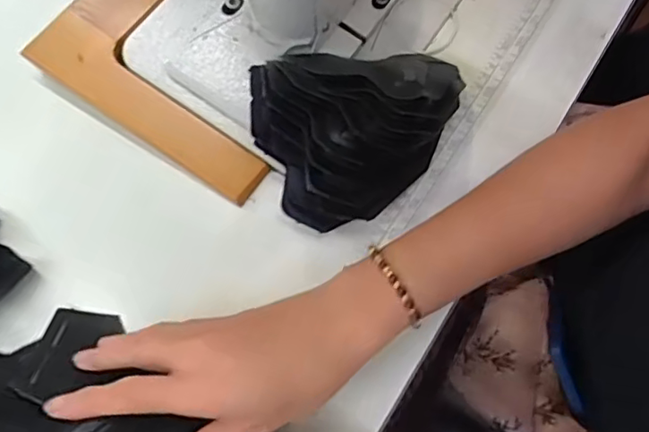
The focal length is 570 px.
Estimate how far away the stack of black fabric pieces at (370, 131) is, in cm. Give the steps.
Endpoints: (249, 86), (465, 86)
Physical size ≈ 14.0 cm
Size in the image = 465 - 249 = 216 px
Depth = focal length · physical size / size in the image = 570 · 14.0 / 216 = 36.9 cm
